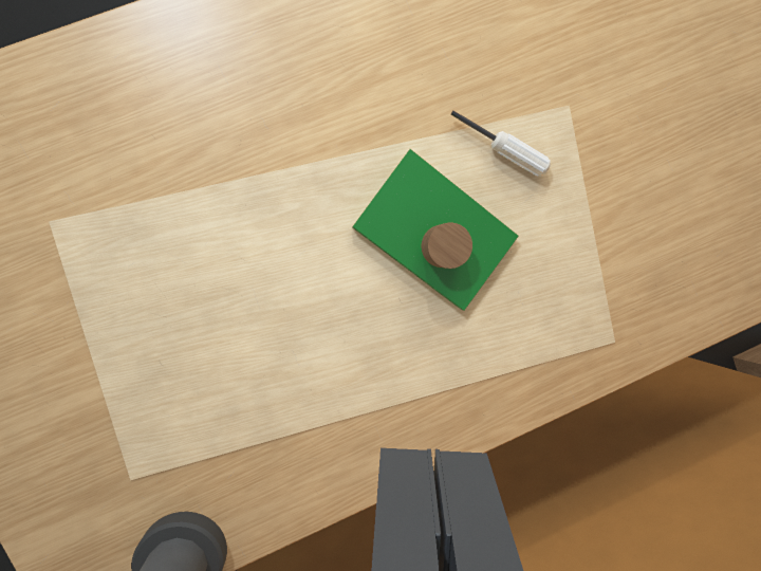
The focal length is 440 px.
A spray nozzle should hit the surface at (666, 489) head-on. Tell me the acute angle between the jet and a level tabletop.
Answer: 0°
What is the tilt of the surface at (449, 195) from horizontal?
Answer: 0°
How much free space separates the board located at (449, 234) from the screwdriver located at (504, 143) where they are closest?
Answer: 0.055 metres
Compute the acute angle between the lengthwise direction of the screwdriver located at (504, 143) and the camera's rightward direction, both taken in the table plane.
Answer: 28°
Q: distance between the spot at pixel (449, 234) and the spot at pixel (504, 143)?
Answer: 0.118 metres
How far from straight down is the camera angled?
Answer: 8°
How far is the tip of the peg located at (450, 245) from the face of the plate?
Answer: 0.031 metres
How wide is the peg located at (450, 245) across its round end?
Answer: 0.045 metres
